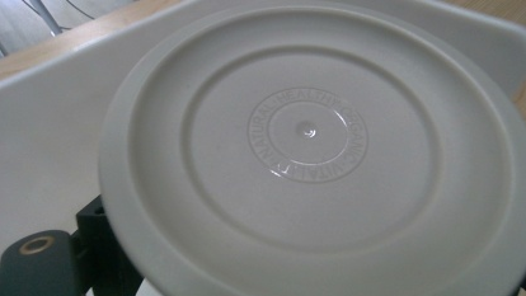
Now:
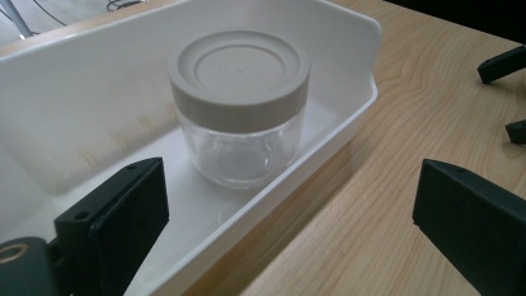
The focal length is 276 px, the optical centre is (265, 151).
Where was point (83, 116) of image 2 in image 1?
[19, 209]
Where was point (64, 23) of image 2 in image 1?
[92, 17]
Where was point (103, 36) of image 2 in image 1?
[26, 89]
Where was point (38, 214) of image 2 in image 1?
out of view
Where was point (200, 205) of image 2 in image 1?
out of view
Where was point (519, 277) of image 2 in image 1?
on the gripper
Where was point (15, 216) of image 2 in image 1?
out of view
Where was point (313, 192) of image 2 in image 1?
out of view
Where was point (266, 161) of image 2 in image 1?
out of view
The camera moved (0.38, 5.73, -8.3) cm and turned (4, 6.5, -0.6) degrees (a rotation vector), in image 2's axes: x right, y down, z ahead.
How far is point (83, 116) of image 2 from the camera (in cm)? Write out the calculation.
Same point in image 1: (19, 209)
Lens distortion: small
With the camera's turn undone = (19, 209) rotated by (-4, -6.5, 0.6) degrees = (-50, 235)
Disparity in x = -50 - 83 = -133 px
Pixels from centre = -50 - 265 = -315 px
Depth = (focal length · move right - pixels from centre · move ahead) / disparity = (276 · 0.38 - (-315) · (-8.3)) / (-133) = (104.88 - 2614.5) / (-133) = -2509.62 / (-133) = 18.9 cm
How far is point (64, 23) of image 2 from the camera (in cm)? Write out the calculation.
Same point in image 1: (92, 17)
Lens distortion: small
With the camera's turn undone = (92, 17) rotated by (-4, -6.5, 0.6) degrees = (53, 28)
Disparity in x = 53 - 64 = -11 px
Pixels from centre = 53 - 265 = -212 px
Depth = (focal length · move right - pixels from centre · move ahead) / disparity = (276 · 0.38 - (-212) · (-8.3)) / (-11) = (104.88 - 1759.6) / (-11) = -1654.72 / (-11) = 150.4 cm
